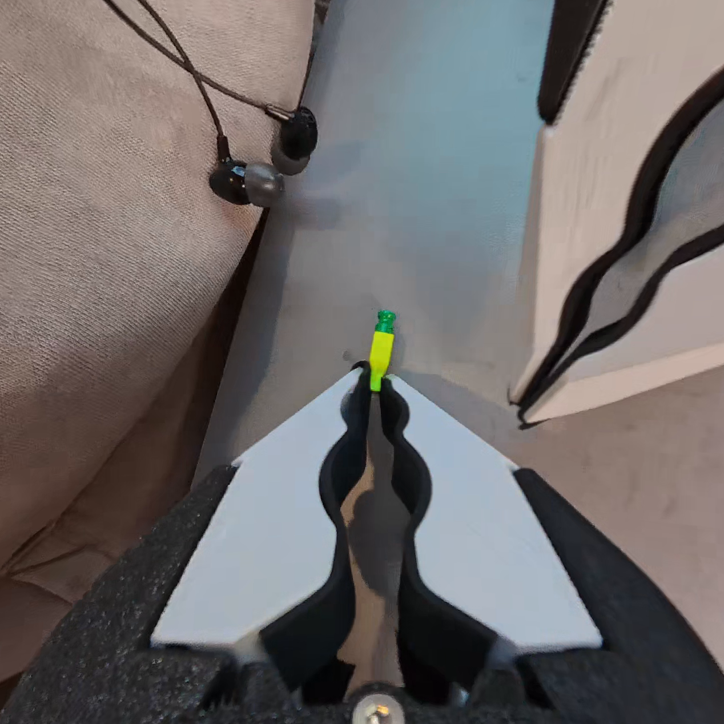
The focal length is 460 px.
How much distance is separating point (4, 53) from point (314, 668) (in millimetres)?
144

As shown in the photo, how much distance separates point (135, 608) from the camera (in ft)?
0.211

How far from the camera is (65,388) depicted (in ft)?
0.428

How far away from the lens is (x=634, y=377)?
9.4cm

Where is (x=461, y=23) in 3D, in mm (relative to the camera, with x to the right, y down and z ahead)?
(35, -114, 176)

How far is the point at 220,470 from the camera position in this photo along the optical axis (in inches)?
3.72

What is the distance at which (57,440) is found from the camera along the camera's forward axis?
0.448 feet

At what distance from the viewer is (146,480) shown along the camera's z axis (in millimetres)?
184

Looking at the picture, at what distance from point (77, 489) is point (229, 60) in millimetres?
147

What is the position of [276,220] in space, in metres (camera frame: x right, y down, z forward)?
(-0.032, -0.052, 0.187)

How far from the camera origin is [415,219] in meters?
0.169

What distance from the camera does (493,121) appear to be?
0.545 feet

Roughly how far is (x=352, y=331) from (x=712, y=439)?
117 mm

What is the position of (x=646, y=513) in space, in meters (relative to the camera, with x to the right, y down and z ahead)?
(0.085, 0.046, 0.129)

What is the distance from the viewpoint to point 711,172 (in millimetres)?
141

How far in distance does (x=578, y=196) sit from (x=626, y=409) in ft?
0.248

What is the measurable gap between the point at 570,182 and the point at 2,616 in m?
0.236
